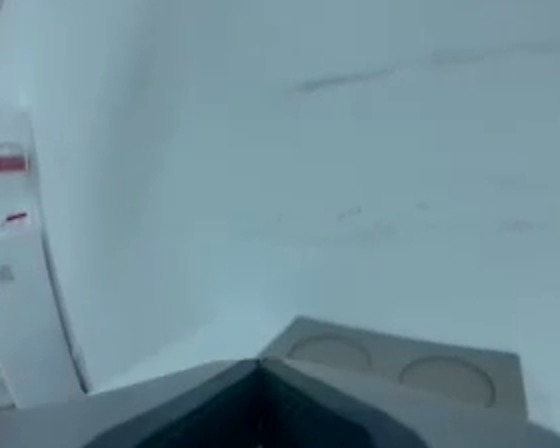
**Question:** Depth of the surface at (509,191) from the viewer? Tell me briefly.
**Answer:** Its depth is about 212 millimeters.

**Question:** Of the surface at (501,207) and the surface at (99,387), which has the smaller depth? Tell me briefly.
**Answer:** The surface at (501,207), by the look of it.

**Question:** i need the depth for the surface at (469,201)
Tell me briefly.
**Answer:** The surface at (469,201) sits about 233 millimeters away.

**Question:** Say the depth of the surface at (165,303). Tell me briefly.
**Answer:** Maybe 522 millimeters.

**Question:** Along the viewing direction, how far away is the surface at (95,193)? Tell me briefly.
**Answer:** It's roughly 600 millimeters from the lens.

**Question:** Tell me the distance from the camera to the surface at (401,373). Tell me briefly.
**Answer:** About 247 millimeters from the camera.

